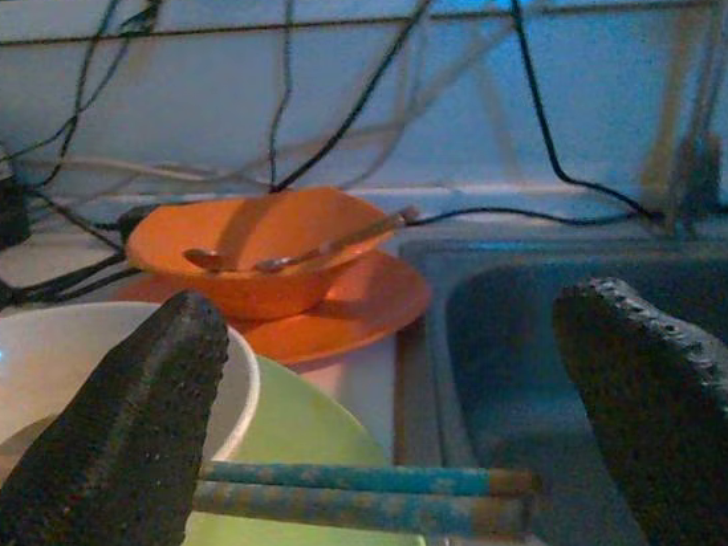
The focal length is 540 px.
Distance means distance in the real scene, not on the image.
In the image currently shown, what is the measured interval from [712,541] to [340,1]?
1.617 ft

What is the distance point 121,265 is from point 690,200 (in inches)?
19.73

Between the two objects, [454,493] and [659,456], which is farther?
[454,493]

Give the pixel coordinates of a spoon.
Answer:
(341,243)

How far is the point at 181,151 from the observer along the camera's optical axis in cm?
54.8

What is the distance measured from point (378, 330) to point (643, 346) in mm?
272

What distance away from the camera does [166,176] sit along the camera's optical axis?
559 mm

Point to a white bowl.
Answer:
(77, 371)

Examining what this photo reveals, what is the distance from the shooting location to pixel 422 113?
0.51 m

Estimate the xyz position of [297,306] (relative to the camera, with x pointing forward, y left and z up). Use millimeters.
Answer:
(375, 46, -24)

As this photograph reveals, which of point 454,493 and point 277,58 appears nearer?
point 454,493

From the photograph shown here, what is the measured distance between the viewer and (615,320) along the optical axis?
8.4cm

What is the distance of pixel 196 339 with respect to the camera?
0.09m

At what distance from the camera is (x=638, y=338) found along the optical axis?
0.08 m

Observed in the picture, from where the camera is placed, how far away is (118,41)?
0.51 m

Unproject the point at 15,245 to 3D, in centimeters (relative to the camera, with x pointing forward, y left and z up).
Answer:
(54.8, 36.6, 2.8)

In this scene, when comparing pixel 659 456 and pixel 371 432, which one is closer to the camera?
pixel 659 456

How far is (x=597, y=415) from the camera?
0.09 m

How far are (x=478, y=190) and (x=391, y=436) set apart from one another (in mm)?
344
